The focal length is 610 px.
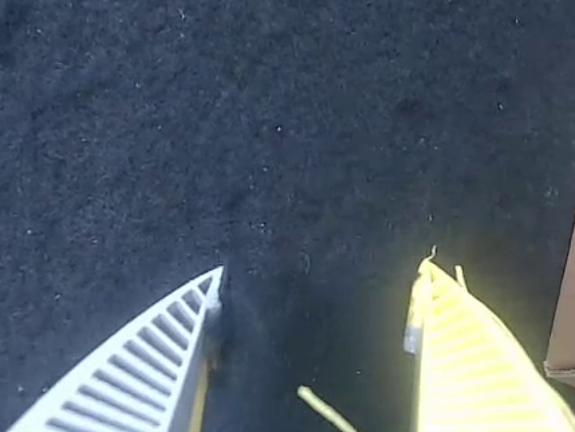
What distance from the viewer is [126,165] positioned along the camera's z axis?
17.6 cm

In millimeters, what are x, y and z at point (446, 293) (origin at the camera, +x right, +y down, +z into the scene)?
(32, 16, 124)

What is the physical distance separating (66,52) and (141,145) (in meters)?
0.037

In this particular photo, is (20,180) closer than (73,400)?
No

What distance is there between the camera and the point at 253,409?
0.528ft

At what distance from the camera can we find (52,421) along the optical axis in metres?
0.088

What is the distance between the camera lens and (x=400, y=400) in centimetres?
16.6

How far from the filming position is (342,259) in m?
0.176

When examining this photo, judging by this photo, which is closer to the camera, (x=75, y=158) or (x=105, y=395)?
(x=105, y=395)

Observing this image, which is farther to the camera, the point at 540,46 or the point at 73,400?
the point at 540,46

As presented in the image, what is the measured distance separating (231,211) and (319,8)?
76mm

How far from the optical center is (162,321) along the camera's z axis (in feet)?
0.376

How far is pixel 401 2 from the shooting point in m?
0.203

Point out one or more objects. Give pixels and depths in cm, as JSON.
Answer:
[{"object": "black bench", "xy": [153, 50], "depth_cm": 18.7}]

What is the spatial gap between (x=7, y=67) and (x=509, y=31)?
161mm

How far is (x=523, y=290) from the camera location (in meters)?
0.180

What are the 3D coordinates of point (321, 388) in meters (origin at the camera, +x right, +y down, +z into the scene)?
(0.009, 0.046, 0.165)

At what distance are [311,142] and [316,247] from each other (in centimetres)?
3.3
